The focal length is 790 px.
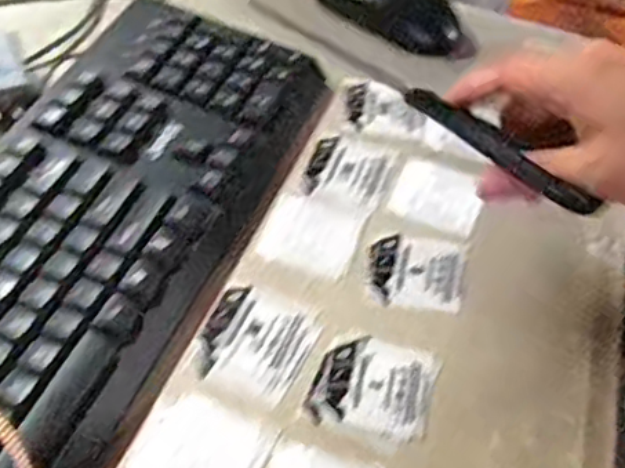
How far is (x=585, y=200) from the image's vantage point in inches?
14.47

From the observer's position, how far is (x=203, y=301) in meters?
0.402

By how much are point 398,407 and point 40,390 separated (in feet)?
0.543

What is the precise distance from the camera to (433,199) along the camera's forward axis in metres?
0.480

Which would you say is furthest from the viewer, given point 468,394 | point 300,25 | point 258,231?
point 300,25

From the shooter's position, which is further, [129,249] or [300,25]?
[300,25]

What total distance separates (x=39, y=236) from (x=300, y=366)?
0.146 meters

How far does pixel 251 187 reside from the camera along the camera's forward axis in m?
0.454

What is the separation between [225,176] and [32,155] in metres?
0.105

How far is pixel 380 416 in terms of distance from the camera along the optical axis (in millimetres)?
374

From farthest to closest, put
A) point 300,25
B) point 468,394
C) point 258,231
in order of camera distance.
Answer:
point 300,25 > point 258,231 > point 468,394

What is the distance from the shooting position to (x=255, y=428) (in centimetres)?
36.3

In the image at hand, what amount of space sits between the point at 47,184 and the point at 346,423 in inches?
7.89

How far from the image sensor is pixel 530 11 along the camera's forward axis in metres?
2.208

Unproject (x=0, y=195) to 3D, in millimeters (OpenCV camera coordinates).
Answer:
(-161, -19, 409)

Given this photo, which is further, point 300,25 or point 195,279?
point 300,25

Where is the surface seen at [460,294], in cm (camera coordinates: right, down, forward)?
(7.9, 3.3, 42.9)

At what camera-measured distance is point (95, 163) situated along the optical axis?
0.437 metres

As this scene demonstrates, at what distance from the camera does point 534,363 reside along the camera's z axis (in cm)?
40.2

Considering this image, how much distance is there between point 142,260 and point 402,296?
0.138 meters

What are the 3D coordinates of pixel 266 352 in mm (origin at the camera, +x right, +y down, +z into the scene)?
(-23, 60, 395)

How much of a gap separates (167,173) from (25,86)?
12.2 cm
